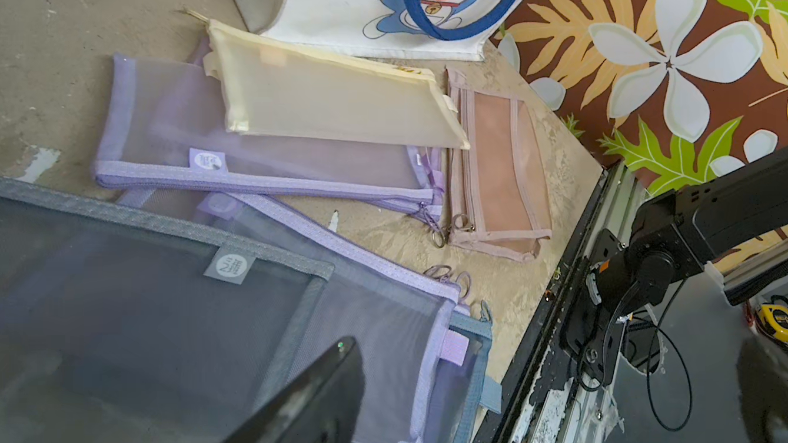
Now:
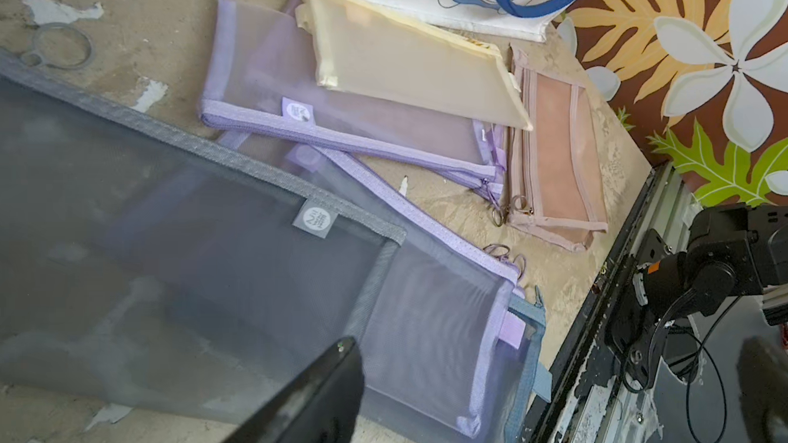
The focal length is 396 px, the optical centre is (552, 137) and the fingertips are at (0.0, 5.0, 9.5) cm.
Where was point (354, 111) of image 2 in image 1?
[273, 152]
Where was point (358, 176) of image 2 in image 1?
[279, 217]
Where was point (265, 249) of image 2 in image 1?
[176, 304]
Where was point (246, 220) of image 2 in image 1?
[152, 278]
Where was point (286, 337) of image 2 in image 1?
[203, 391]
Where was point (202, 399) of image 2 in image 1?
out of view
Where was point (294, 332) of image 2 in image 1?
[212, 383]
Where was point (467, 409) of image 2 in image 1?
[408, 432]
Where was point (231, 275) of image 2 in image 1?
[139, 335]
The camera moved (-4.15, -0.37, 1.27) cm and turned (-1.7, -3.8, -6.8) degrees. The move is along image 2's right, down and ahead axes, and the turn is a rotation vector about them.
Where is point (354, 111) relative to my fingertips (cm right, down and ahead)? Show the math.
Match in image 1: (273, 152)
Lens distortion: small
With the camera's turn undone = (273, 152) rotated by (1.7, 3.8, 6.8) degrees = (311, 110)
Parallax in x = 311 - 354 = -43 px
Pixels from centre = 311 - 552 = -241 px
Depth = (focal length * move right - pixels from centre * move ahead) / parallax = (396 * (-4.15) - (-241) * 1.27) / (-43) = (-1643.4 - (-306.07)) / (-43) = -1337.33 / (-43) = 31.1 cm
Right of the camera = (x - centre x) * depth / focal length = (354 - 552) * 31.1 / 396 = -15.6 cm
Down from the camera = (y - centre y) * depth / focal length = (111 - 137) * 31.1 / 396 = -2.0 cm
From the fingertips = (right, down, depth) - fingertips = (-15.6, -2.0, 31.1) - (0.0, 5.0, 9.5) = (-15.6, -7.0, 21.6) cm
Between the fingers? no
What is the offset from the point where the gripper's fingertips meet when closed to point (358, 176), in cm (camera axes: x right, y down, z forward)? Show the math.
Match in image 1: (279, 217)
Lens distortion: small
With the camera's turn undone = (279, 217) rotated by (1.7, 3.8, 6.8) degrees = (311, 172)
Parallax in x = 311 - 358 = -47 px
Pixels from centre = 311 - 552 = -241 px
Depth = (focal length * move right - pixels from centre * move ahead) / parallax = (396 * (-4.15) - (-241) * 1.27) / (-47) = (-1643.4 - (-306.07)) / (-47) = -1337.33 / (-47) = 28.5 cm
Right of the camera = (x - centre x) * depth / focal length = (358 - 552) * 28.5 / 396 = -14.0 cm
Down from the camera = (y - centre y) * depth / focal length = (176 - 137) * 28.5 / 396 = 2.8 cm
From the fingertips = (right, down, depth) - fingertips = (-14.0, 2.8, 28.5) - (0.0, 5.0, 9.5) = (-14.0, -2.2, 19.0) cm
Between the fingers? no
